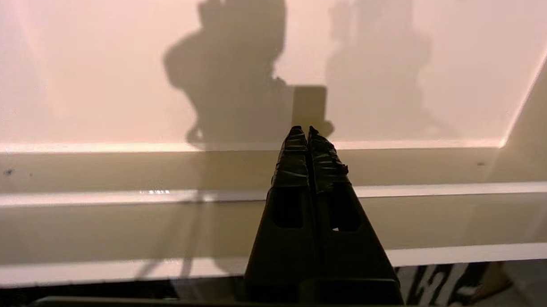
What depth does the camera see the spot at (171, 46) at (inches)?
approx. 9.0 in
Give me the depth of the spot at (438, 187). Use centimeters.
approx. 24.2 cm
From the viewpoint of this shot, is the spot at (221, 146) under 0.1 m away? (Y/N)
N
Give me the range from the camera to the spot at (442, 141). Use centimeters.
approx. 28.4 cm
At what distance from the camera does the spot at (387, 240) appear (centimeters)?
approx. 20.4 cm
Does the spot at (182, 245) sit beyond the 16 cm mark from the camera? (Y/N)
Y
